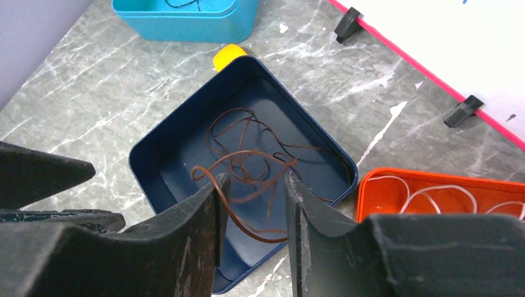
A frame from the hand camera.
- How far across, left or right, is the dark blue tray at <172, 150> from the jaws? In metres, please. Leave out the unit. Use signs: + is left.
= +0.116
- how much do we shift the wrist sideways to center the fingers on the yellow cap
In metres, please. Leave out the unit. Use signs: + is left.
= +0.039
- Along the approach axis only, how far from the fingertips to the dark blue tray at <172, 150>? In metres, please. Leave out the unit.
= 0.136
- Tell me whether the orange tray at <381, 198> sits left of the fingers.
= No
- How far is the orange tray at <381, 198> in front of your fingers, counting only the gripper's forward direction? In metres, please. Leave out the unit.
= 0.056
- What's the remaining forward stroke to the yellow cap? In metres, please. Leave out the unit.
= 0.230
